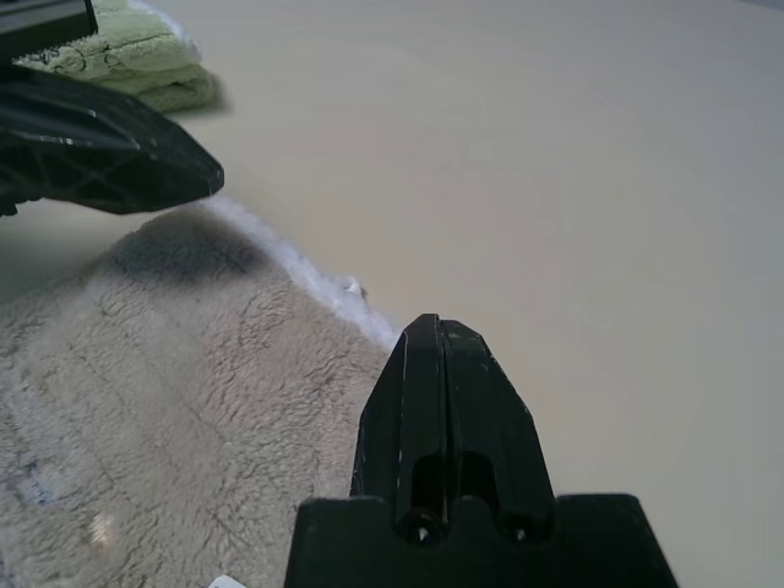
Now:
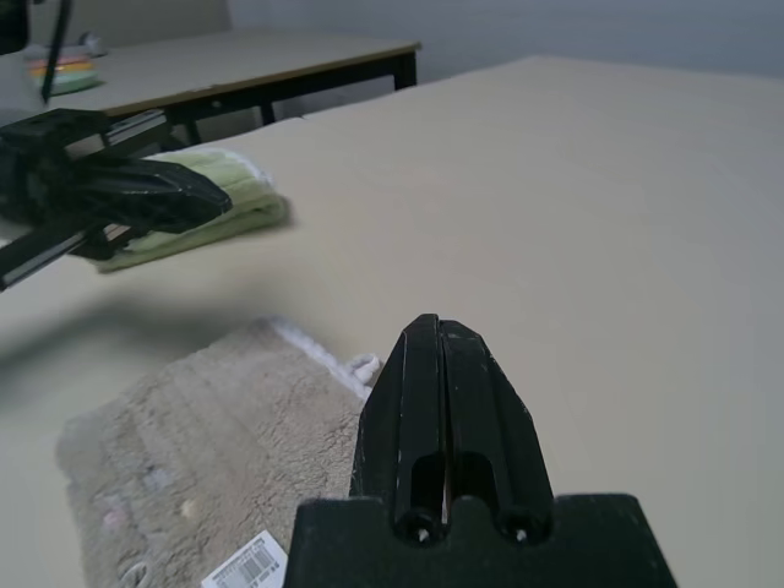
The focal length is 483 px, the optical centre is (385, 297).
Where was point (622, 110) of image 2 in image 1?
[597, 16]
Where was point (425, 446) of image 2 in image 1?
on the gripper
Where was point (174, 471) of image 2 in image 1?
[73, 467]
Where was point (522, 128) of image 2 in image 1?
[493, 22]
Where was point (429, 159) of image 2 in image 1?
[391, 45]
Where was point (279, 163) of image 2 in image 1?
[198, 31]
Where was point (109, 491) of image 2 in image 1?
out of view
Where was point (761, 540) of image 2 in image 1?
out of view
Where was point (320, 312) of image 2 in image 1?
[276, 225]
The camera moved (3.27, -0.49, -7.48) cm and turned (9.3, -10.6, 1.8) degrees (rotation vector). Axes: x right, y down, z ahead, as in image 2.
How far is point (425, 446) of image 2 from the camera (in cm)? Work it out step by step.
In image 1: it moves with the camera, so can't triangulate
Depth ≈ 7.7 cm
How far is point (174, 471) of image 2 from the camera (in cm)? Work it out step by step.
In image 1: (73, 467)
Lens distortion: small
Corrected for the turn = (73, 467) rotated by (-9.3, 10.6, -1.8) degrees = (177, 548)
Parallax in y = 548 - 471 = 77 px
Pixels from centre = 548 - 297 = 251 px
Depth = (focal length * move down - pixels from centre * move ahead) / parallax = (483 * (-0.49) - 251 * (-7.48)) / 77 = (-236.67 - (-1877.48)) / 77 = 1640.81 / 77 = 21.3 cm
